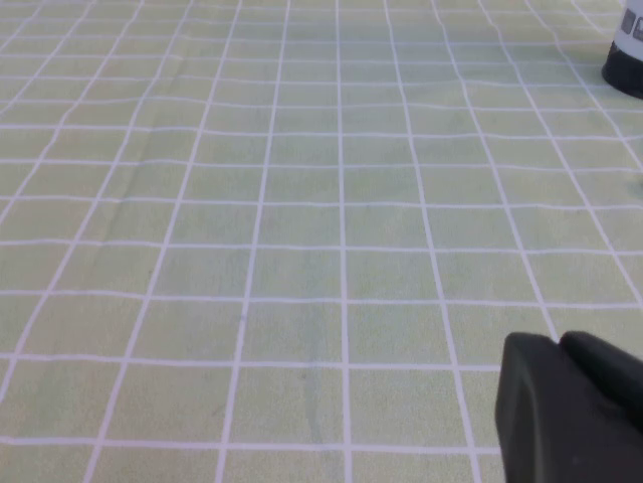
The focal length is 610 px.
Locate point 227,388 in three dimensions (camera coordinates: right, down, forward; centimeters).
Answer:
(-4.1, 6.0, 26.1)

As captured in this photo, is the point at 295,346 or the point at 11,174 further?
the point at 11,174

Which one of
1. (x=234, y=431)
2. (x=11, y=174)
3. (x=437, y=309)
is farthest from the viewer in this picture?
(x=11, y=174)

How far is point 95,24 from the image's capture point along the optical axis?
1.897 ft

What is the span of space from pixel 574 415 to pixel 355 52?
461mm

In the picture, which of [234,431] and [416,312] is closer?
[234,431]

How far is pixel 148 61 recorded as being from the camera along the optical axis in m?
0.51

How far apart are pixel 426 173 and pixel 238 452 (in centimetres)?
20.5

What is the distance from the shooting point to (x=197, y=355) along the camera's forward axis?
276mm

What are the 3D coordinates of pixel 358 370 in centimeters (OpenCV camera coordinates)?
(1.5, 5.3, 26.3)

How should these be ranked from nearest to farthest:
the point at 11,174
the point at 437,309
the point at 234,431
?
1. the point at 234,431
2. the point at 437,309
3. the point at 11,174

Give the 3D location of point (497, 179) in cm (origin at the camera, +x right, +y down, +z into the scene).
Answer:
(10.3, -4.0, 36.3)

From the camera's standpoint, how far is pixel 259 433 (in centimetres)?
24.4

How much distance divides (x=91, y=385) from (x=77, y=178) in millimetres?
169

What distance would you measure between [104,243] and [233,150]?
10.7cm

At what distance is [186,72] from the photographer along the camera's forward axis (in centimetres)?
49.2

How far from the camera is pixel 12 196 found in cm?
38.1

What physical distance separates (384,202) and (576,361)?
0.836 feet

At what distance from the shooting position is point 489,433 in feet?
0.77

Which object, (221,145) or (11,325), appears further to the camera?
(221,145)

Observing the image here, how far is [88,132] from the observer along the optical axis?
1.413 ft

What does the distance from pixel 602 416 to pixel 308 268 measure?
0.23m

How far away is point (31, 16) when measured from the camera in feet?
1.97
